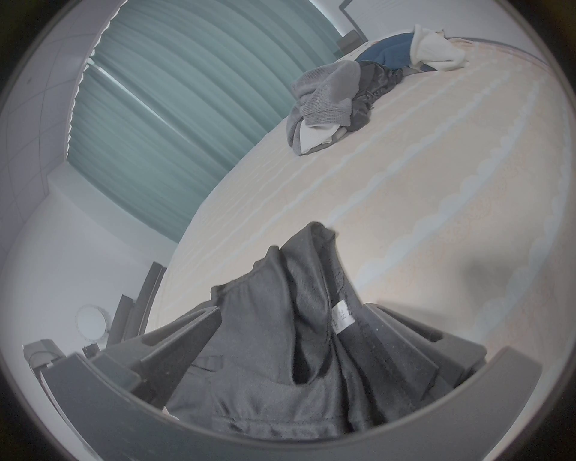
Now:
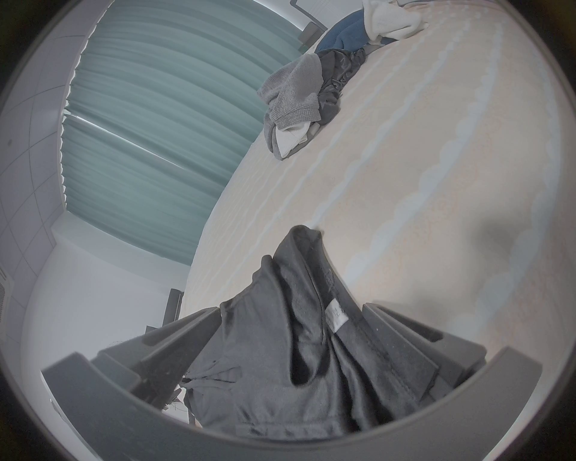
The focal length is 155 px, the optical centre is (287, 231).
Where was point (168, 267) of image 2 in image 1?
[155, 239]
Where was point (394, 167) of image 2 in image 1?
[417, 188]
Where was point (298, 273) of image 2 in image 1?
[310, 269]
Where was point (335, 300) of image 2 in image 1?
[343, 301]
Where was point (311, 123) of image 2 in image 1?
[340, 127]
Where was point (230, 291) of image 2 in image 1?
[222, 276]
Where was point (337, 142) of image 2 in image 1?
[363, 151]
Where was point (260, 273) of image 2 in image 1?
[264, 263]
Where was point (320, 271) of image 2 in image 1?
[331, 271]
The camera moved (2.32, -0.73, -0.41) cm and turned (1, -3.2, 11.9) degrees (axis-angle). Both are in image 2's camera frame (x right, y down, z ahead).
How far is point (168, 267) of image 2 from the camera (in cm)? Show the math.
Same point in image 1: (155, 239)
Lens distortion: too large to triangulate
Depth ≈ 208.3 cm
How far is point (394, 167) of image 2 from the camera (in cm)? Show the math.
Same point in image 1: (417, 188)
Lens distortion: too large to triangulate
Depth ≈ 11.1 cm
